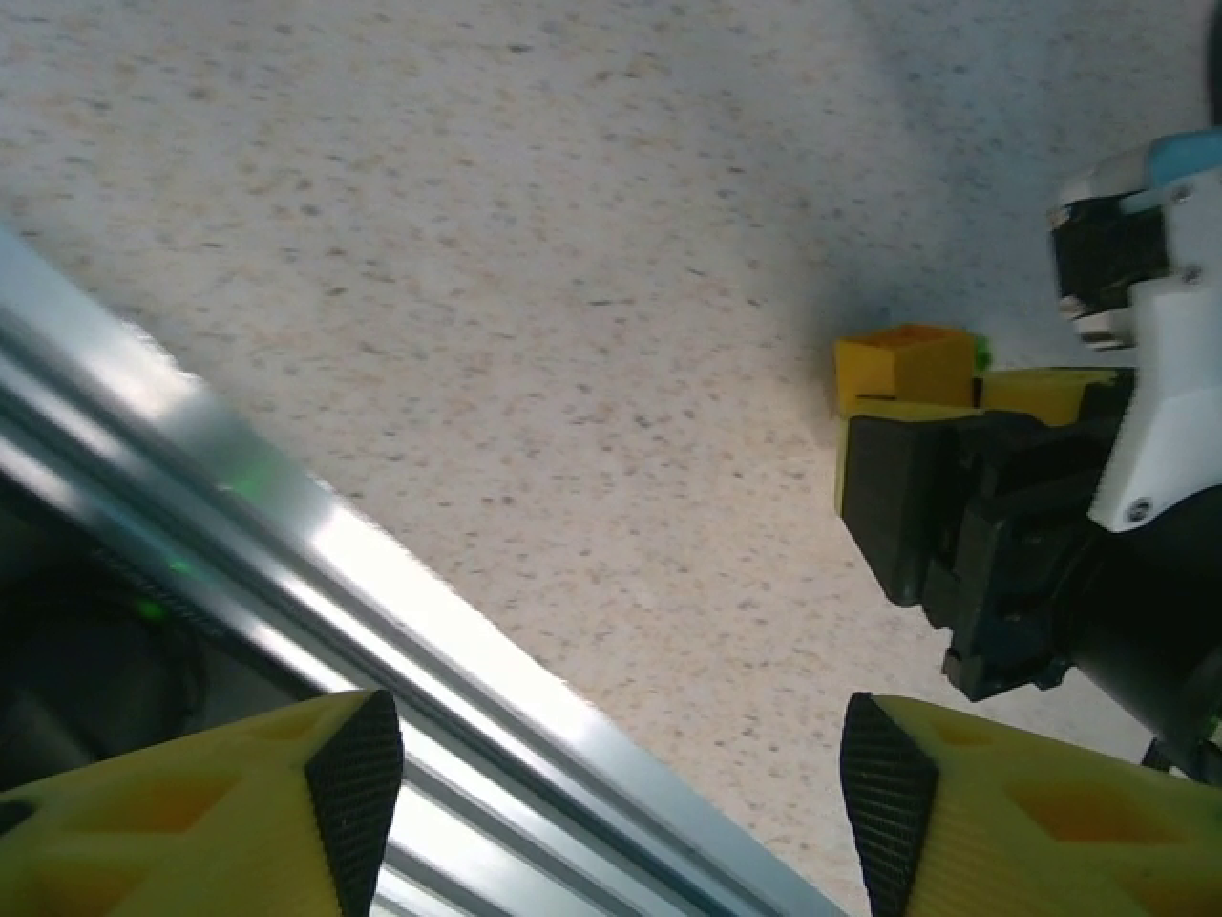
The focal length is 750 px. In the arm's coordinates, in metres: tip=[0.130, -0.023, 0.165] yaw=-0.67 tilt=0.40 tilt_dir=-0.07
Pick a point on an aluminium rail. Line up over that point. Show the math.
Aluminium rail: at (287, 554)
Where the gripper would land: (461, 446)
Offset right in the picture ≈ -0.056 m
Offset up in the picture ≈ -0.033 m
Picture right, in the arm's axes = (cos(yaw), sin(yaw)) = (cos(-0.67), sin(-0.67)) = (0.784, -0.621)
Picture up, in the arm's axes = (-sin(yaw), cos(yaw)) = (0.621, 0.784)
Move = offset right * picture right + offset up * picture up = -0.056 * (0.784, -0.621) + (-0.033) * (0.621, 0.784) = (-0.064, 0.009) m
New position = tip + move = (0.130, -0.023) + (-0.064, 0.009) = (0.066, -0.014) m
Length of the move = sqrt((-0.064)^2 + 0.009^2) = 0.065 m
Already lined up (within 0.02 m)? 0.065 >= 0.02, so no
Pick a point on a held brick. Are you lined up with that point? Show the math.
Held brick: at (907, 363)
Where the gripper would land: (461, 446)
Offset right in the picture ≈ 0.138 m
Offset up in the picture ≈ 0.026 m
Picture right, in the arm's axes = (cos(yaw), sin(yaw)) = (cos(-0.67), sin(-0.67)) = (0.784, -0.621)
Picture up, in the arm's axes = (-sin(yaw), cos(yaw)) = (0.621, 0.784)
Move = offset right * picture right + offset up * picture up = 0.138 * (0.784, -0.621) + 0.026 * (0.621, 0.784) = (0.124, -0.065) m
New position = tip + move = (0.130, -0.023) + (0.124, -0.065) = (0.254, -0.088) m
Length of the move = sqrt(0.124^2 + (-0.065)^2) = 0.140 m
Lined up (within 0.02 m)? 0.140 >= 0.02, so no
